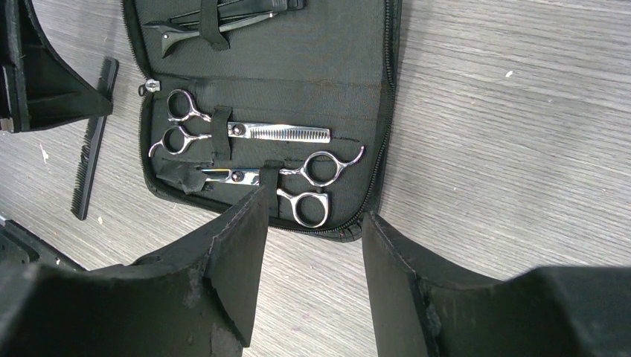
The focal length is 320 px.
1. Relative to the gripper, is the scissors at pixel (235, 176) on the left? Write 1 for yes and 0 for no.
1
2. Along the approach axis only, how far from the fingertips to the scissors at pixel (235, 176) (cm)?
approx. 7.9 cm
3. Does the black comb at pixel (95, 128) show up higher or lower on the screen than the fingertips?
higher
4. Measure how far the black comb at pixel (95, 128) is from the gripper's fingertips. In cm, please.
approx. 28.1 cm
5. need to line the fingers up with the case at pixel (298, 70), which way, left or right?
left
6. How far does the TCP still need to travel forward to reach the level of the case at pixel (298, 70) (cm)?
approx. 11.8 cm
